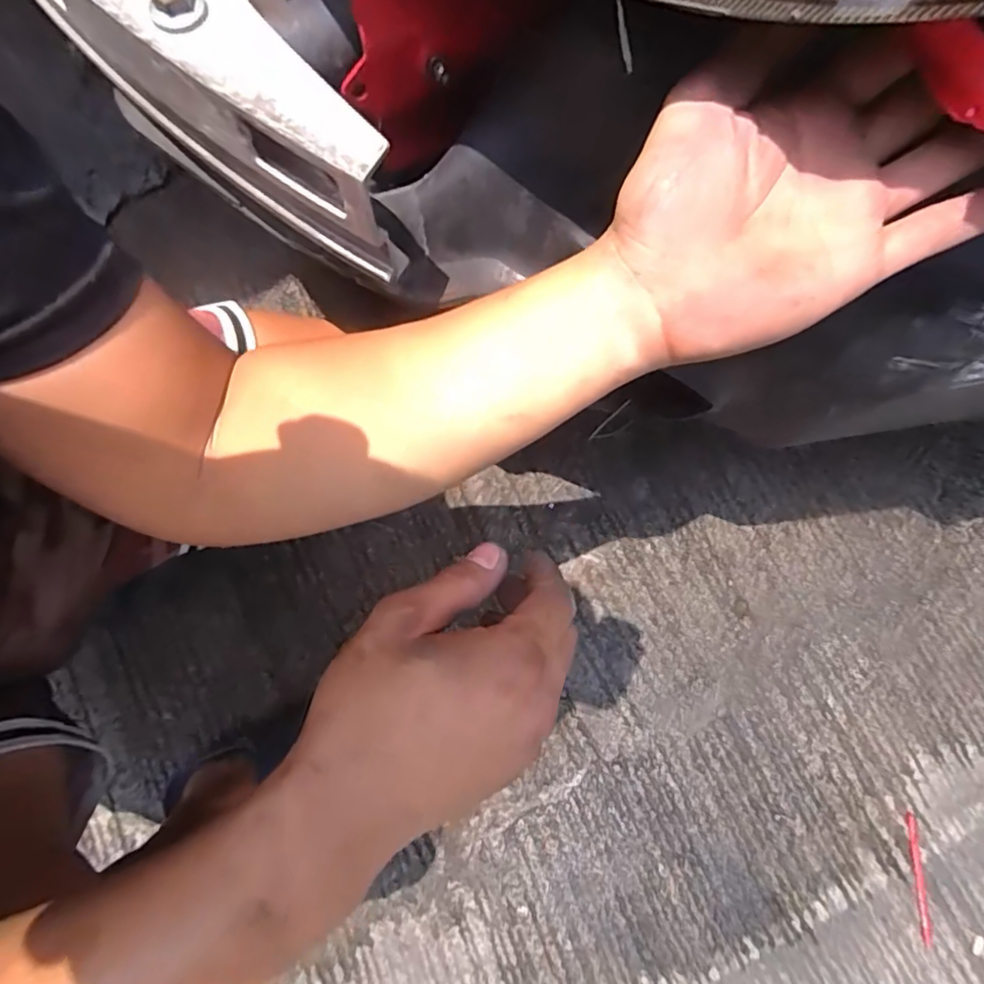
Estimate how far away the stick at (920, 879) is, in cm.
61.1
